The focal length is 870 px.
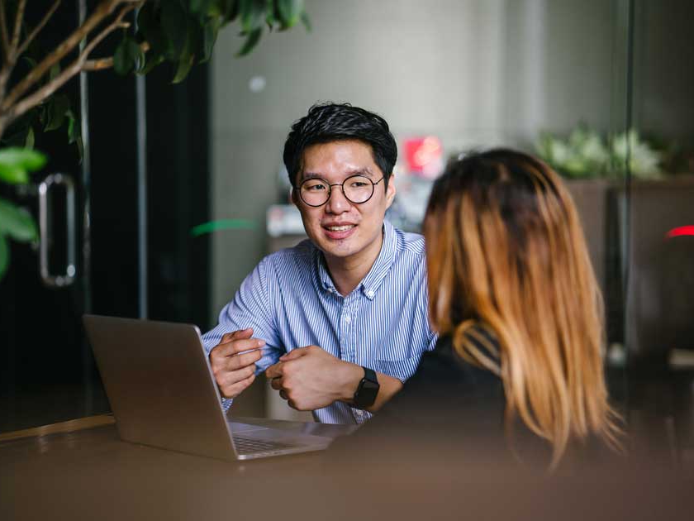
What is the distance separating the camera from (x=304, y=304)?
1.99 meters

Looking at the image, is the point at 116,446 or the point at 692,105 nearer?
the point at 116,446

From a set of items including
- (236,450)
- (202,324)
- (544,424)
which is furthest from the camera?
(202,324)

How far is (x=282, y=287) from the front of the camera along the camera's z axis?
2022 mm

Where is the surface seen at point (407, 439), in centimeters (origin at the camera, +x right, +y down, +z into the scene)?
(8, 23, 113)

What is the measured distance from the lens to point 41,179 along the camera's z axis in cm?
404

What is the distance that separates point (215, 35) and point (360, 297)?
78 cm

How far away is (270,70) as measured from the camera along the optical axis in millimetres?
3947

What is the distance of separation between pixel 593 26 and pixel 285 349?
2421mm

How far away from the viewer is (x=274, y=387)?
1.47m

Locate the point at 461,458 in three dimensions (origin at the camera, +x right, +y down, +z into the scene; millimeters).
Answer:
(147, 254, 1117)

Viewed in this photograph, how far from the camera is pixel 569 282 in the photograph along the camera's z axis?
1.11 meters

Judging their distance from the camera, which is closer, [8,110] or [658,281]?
[8,110]

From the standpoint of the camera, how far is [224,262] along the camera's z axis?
13.3 ft

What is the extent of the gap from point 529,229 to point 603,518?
0.36 m

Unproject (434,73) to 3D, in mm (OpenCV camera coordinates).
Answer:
(394, -846, 3926)

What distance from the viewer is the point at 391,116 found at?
155 inches

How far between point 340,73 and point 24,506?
122 inches

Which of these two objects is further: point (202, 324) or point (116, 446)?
point (202, 324)

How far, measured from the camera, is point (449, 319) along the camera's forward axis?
1129 mm

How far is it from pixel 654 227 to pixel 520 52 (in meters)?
1.03

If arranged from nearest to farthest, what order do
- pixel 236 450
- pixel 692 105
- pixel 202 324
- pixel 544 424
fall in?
pixel 544 424, pixel 236 450, pixel 692 105, pixel 202 324

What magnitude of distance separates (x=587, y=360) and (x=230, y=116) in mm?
3102
